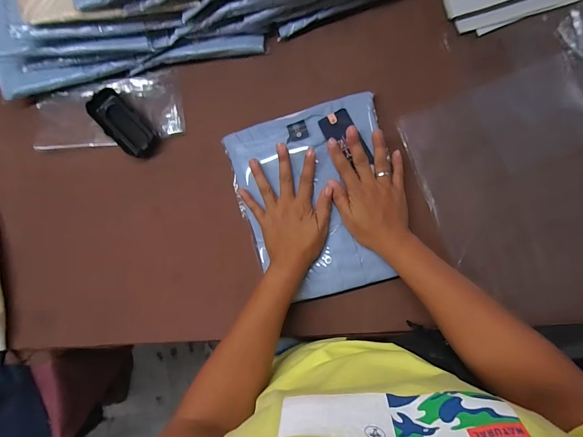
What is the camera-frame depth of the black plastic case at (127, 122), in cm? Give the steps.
Edge pixels: (92, 95), (154, 152)
True size parallel to the image plane ≈ 12.9 cm
Size in the image = √((154 - 92)² + (152 - 95)²) = 84 px
Focal length ≈ 320 px
Distance from the camera = focal length · true size / size in the image = 320 · 12.9 / 84 = 49.1 cm
